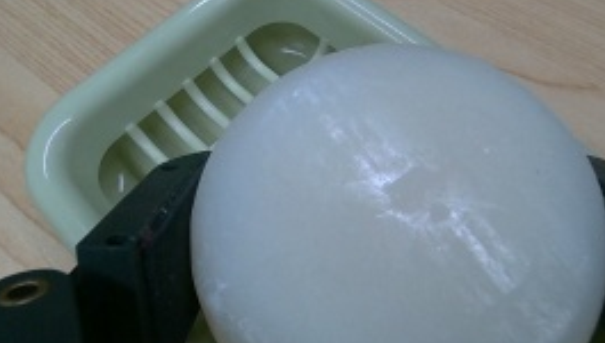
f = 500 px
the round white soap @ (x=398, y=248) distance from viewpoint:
62 mm
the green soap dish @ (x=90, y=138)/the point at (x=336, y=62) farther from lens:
the green soap dish @ (x=90, y=138)
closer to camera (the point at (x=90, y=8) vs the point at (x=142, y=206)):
the point at (x=142, y=206)
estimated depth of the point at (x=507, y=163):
65 mm
